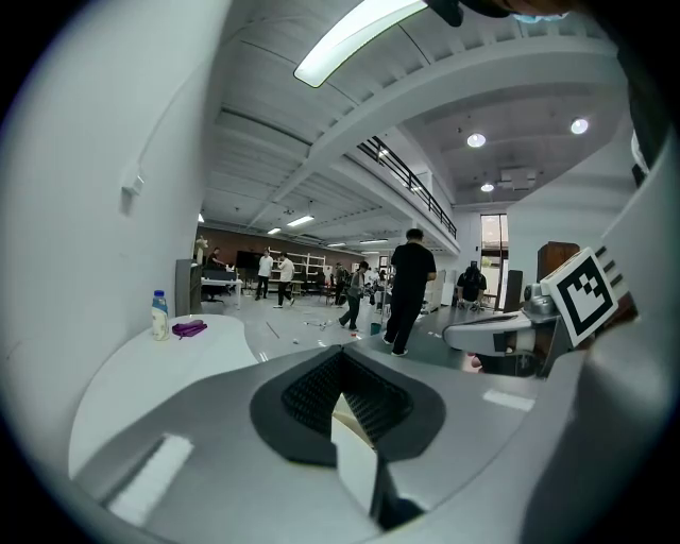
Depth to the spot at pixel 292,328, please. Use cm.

326.3 centimeters

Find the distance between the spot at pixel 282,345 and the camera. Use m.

2.471 meters

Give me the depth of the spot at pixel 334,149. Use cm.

149.4 centimeters

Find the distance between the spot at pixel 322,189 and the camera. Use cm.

293.0 centimeters

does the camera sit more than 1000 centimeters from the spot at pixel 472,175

no

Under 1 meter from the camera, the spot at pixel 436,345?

no

